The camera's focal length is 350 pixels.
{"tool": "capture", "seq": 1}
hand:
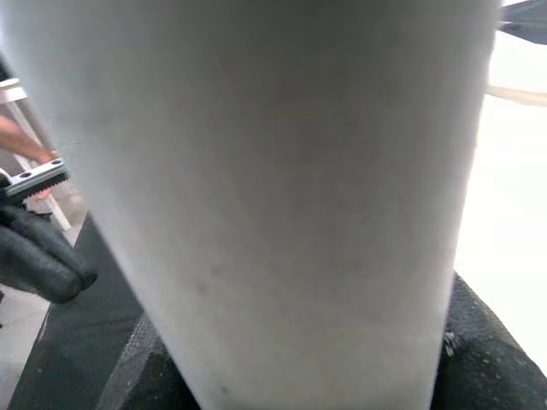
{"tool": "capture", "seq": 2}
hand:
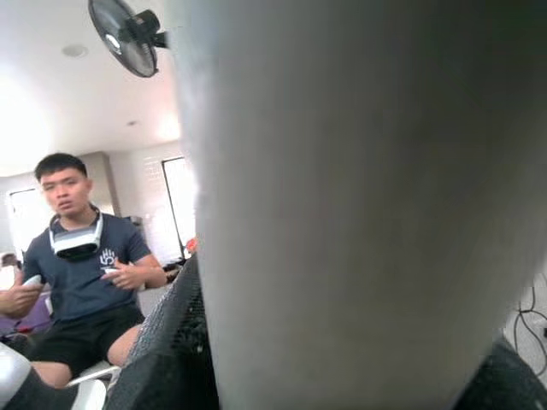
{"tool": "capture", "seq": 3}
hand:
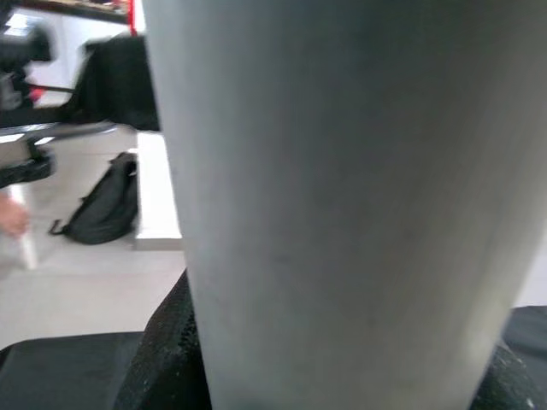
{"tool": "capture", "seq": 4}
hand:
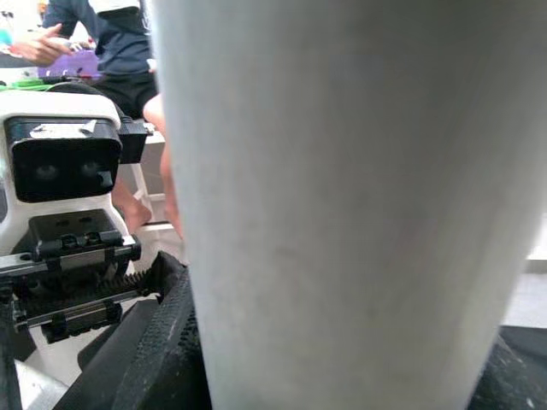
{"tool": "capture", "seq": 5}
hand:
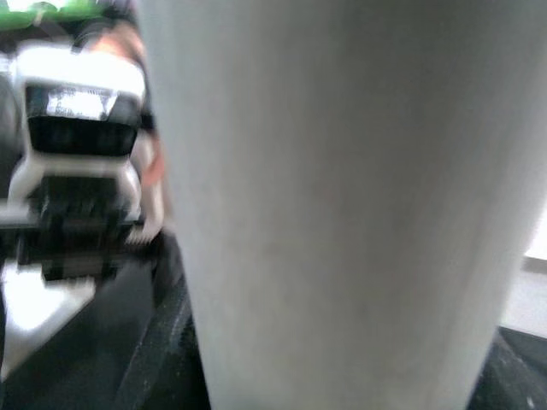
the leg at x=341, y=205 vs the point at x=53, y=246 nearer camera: The leg at x=341, y=205
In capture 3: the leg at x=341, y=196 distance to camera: 43 millimetres
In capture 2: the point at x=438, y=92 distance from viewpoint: 40 millimetres
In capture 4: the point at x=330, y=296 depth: 50 millimetres
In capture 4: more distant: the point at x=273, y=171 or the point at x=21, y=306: The point at x=21, y=306
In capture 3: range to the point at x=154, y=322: 68 millimetres
